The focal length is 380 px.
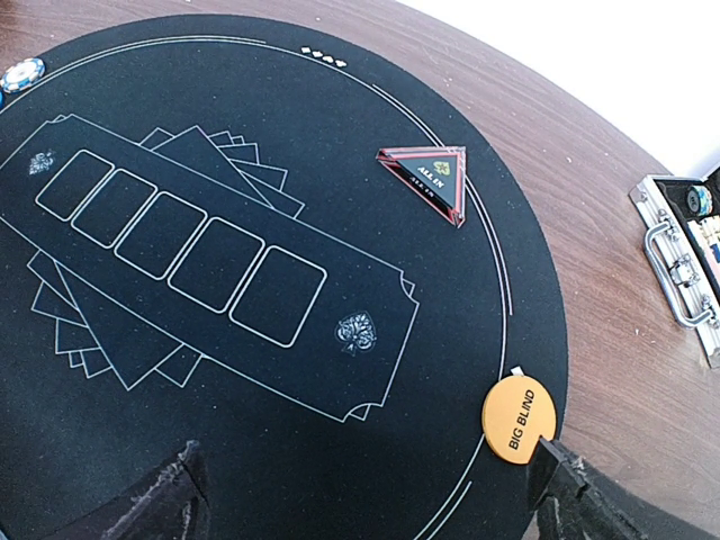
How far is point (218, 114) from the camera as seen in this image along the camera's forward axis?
0.23 m

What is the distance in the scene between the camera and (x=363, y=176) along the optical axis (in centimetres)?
23.1

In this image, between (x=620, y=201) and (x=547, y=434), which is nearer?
(x=547, y=434)

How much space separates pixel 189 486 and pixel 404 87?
0.30 metres

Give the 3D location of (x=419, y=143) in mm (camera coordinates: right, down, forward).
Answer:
(38, -88, 261)

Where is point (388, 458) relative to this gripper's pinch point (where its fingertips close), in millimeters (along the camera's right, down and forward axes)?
(9, 32, 66)

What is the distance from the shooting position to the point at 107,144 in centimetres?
19.2

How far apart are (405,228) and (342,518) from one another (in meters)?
0.16

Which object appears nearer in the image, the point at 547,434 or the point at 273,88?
the point at 547,434

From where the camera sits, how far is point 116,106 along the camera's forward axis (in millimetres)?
206

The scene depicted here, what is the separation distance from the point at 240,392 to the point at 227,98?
19.2 centimetres

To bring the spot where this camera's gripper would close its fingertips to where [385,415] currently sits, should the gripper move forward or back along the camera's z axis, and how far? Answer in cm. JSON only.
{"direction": "forward", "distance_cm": 7.5}

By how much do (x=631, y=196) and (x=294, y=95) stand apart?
0.34 meters

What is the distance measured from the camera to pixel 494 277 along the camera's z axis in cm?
22.3

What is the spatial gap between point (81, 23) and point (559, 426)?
0.51 m

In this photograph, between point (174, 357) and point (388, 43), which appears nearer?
point (174, 357)

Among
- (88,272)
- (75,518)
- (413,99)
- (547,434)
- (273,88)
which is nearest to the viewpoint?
(75,518)

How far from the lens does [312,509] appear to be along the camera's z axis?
13.9cm

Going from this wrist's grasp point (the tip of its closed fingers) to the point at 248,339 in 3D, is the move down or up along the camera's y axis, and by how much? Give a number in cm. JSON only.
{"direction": "up", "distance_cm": 2.2}

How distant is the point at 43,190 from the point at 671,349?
0.47m

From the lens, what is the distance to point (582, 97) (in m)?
0.42

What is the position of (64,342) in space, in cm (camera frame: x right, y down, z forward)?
(-14.1, 3.5, 13.8)

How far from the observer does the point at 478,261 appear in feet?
0.74

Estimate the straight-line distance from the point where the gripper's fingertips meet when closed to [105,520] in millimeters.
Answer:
67

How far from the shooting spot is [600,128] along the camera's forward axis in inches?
15.26

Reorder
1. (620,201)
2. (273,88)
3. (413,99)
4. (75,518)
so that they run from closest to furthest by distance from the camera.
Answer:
(75,518) → (273,88) → (413,99) → (620,201)

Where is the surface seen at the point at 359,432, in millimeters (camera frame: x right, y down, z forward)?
(-3, 74, 161)
